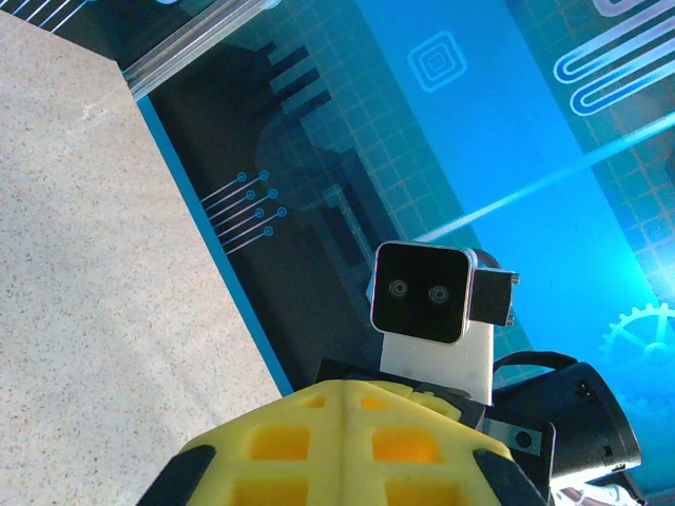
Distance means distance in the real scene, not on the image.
Measured point to point, pixel x=36, y=44 and pixel x=404, y=119 are 0.537 metres apart.
From pixel x=427, y=105 to pixel x=57, y=428 it is 0.631 metres.
The Euclidean distance from pixel x=673, y=186 to pixel x=218, y=315 measures 0.703 metres.
The z-distance from the camera to pixel x=539, y=322 is 0.651 metres.
Pixel x=218, y=315 is at a depth of 0.645 metres.
The depth of pixel x=36, y=44 is 0.554 metres.
